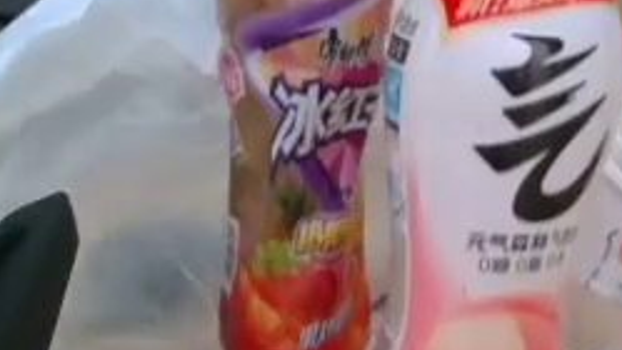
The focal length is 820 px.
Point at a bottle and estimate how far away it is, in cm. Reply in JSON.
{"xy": [503, 76], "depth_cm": 20.8}
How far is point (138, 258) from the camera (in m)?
0.386
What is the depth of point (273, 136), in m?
0.296
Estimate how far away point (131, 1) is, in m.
0.309
